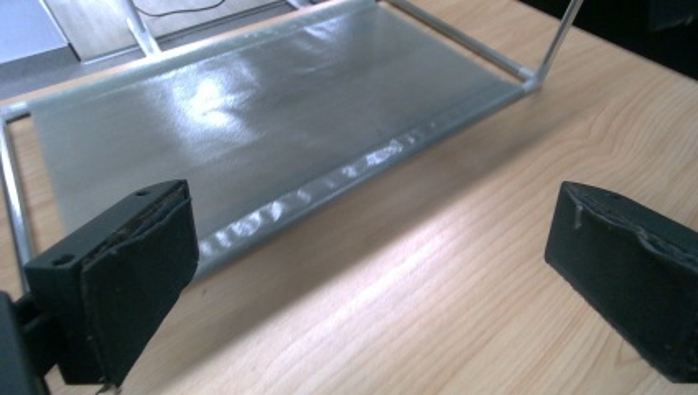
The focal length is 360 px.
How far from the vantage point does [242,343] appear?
22.1 centimetres

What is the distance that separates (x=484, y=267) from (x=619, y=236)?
199 mm

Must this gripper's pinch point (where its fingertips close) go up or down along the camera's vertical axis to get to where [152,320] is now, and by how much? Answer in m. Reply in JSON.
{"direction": "down", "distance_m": 0.023}

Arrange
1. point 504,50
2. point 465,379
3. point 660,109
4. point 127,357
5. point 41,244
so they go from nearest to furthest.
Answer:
point 127,357 < point 465,379 < point 41,244 < point 660,109 < point 504,50

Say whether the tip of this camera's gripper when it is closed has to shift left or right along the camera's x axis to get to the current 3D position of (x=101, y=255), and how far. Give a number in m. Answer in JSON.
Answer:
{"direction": "left", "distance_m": 0.051}

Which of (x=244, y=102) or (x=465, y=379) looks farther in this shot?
(x=244, y=102)

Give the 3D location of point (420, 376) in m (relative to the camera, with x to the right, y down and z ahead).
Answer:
(0.043, 0.106, 0.212)

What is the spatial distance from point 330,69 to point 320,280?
0.817 feet

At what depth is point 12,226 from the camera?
261 millimetres

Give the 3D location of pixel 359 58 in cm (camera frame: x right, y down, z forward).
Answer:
(1.2, -16.1, 41.2)

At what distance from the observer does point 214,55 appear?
0.407 metres

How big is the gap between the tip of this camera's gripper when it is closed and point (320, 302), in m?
0.146

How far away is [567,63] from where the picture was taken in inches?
16.52

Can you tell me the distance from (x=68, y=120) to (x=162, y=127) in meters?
0.091

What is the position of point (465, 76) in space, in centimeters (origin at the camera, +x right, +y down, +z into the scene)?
(12.8, -13.4, 39.4)

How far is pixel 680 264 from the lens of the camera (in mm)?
57

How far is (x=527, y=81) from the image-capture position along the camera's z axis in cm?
38.6

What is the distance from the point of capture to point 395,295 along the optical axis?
0.243 meters

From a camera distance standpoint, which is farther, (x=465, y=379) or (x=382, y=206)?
(x=382, y=206)

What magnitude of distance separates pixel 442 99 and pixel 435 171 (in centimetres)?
10.0

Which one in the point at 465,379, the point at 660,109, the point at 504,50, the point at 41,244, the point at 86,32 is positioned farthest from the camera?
the point at 86,32

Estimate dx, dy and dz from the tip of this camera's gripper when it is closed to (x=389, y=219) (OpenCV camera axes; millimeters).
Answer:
(21, 15, 168)

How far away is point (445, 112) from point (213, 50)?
27.4cm

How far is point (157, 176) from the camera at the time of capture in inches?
11.72

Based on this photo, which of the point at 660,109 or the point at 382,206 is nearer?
the point at 382,206

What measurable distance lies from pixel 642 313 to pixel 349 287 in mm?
193

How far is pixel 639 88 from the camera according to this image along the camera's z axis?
15.48 inches
